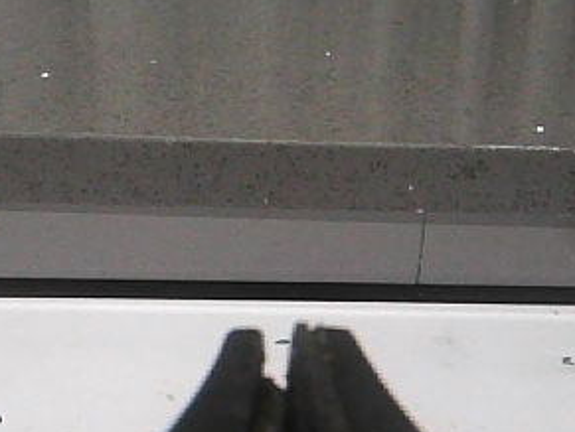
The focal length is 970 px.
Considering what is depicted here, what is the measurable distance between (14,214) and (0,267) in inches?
1.41

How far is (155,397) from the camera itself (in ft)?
1.50

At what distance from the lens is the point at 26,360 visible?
1.577ft

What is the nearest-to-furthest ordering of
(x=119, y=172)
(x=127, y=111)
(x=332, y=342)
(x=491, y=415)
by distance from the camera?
(x=332, y=342)
(x=491, y=415)
(x=119, y=172)
(x=127, y=111)

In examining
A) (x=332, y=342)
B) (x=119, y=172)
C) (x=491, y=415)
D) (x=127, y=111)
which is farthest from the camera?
(x=127, y=111)

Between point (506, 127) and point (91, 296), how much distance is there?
0.824ft

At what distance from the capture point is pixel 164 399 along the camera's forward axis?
1.492 feet

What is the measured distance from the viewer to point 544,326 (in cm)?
52.9

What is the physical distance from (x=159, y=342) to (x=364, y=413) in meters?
0.41

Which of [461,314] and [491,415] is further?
[461,314]

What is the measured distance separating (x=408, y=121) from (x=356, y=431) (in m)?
0.46

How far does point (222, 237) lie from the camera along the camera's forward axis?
53.7cm

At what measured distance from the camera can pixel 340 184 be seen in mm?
513

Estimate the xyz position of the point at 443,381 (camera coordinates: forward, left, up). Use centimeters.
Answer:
(47.6, -7.6, -8.1)

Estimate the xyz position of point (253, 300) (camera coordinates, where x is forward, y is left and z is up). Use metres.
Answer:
(0.544, 0.019, -0.047)

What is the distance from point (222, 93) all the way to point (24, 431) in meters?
0.24

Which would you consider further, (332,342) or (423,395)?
(423,395)

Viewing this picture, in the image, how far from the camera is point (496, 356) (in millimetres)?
501

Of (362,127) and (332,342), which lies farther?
(362,127)

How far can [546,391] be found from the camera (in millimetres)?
472

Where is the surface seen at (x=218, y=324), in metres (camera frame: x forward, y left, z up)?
(0.520, 0.037, -0.058)

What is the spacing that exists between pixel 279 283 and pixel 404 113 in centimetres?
12.1

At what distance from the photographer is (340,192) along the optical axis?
1.690ft
